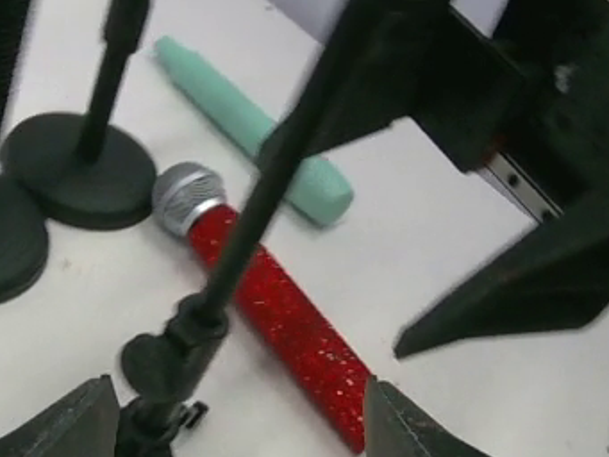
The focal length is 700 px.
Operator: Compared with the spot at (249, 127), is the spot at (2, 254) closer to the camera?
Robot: Yes
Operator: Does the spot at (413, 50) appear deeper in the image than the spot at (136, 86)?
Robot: No
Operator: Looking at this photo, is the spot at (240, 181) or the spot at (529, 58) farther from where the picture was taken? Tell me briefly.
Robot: the spot at (240, 181)
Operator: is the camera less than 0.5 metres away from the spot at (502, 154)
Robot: Yes
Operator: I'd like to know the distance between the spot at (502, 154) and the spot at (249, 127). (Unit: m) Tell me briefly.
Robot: They're about 0.333 metres apart.
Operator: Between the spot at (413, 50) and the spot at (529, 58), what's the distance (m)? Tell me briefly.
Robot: Straight line: 0.042 metres.
